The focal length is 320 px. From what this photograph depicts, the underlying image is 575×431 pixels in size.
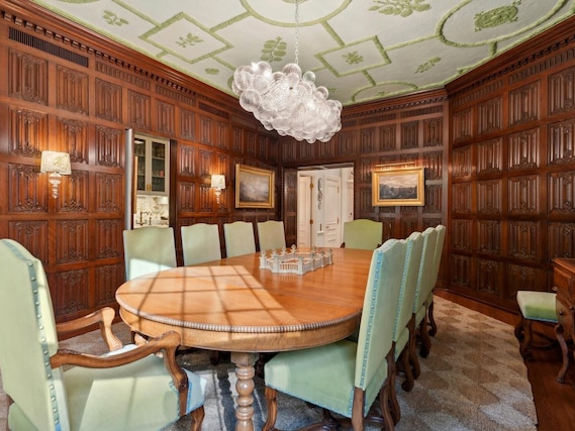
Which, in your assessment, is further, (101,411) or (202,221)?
(202,221)

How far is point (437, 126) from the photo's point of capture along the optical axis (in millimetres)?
5208

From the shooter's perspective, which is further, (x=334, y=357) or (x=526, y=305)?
(x=526, y=305)

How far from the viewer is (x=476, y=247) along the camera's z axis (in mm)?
4653

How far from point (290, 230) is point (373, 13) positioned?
4368 millimetres

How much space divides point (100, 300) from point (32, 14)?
2856 mm

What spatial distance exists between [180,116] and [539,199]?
4564mm

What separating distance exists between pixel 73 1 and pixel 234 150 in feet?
9.65

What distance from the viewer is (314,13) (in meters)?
2.99

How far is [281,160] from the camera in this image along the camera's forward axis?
650 centimetres

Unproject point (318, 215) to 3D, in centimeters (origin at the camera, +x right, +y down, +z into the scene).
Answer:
(82, 0, 866)

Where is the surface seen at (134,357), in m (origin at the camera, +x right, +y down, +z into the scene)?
(-0.59, 0.55, 1.24)

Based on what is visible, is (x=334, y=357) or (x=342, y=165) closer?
(x=334, y=357)

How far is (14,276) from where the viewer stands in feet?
3.36

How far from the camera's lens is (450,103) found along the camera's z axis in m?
5.08

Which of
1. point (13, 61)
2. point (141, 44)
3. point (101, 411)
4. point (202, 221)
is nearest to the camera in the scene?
point (101, 411)

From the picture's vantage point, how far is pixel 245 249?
374 centimetres

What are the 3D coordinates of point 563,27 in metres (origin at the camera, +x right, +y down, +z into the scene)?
(2.80, -1.91, 3.43)

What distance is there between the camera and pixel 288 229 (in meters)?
6.71

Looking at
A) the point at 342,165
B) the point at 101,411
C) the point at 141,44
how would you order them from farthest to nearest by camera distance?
1. the point at 342,165
2. the point at 141,44
3. the point at 101,411

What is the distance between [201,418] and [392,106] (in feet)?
17.6

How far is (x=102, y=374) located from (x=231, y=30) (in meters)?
3.21

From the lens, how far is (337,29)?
331 centimetres
